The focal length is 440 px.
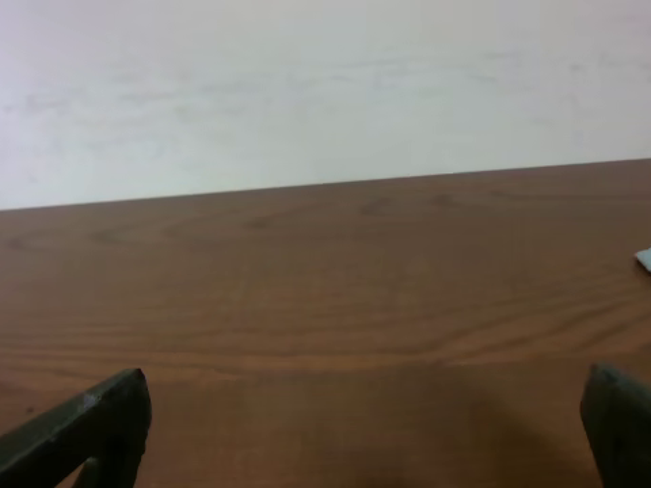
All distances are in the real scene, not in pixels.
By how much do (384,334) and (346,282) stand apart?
0.258 ft

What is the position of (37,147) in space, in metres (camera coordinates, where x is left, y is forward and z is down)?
(0.387, 0.623, -0.131)

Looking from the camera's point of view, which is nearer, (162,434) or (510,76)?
(162,434)

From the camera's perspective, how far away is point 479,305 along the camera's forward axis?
0.36 meters

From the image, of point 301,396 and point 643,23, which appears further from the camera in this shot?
point 643,23

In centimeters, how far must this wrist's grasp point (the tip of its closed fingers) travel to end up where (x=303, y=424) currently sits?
20.7

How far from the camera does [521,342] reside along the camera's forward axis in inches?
12.46

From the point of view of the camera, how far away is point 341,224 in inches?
19.97

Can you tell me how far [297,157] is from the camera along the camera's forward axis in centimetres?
60.1

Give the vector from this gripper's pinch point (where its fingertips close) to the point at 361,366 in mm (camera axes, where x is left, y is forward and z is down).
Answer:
(-19, 223, 54)

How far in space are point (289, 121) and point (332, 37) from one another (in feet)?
0.38

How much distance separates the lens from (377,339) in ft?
1.11

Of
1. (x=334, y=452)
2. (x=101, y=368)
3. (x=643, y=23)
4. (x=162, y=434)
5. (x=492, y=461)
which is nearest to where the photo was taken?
(x=492, y=461)

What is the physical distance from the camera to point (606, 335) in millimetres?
310

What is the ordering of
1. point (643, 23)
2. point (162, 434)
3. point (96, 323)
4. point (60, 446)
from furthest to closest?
1. point (643, 23)
2. point (96, 323)
3. point (162, 434)
4. point (60, 446)

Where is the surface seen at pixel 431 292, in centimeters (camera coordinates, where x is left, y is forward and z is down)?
(-9.4, 38.0, 4.2)

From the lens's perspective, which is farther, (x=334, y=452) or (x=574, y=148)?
(x=574, y=148)

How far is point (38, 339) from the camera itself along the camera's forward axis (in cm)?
39.6

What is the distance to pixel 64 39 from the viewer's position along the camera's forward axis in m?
0.55

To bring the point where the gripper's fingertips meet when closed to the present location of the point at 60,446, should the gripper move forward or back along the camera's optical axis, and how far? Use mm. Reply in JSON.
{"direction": "back", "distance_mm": 22}

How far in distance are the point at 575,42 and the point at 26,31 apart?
0.66 m

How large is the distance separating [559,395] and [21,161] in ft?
2.32

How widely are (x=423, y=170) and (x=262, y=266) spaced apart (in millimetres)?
275

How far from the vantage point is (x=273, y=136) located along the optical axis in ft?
1.93

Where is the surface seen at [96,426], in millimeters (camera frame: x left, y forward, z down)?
(40, 81, 32)

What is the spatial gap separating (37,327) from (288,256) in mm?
231

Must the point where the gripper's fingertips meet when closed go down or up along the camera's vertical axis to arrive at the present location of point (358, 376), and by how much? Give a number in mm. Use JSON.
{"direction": "down", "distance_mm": 59}
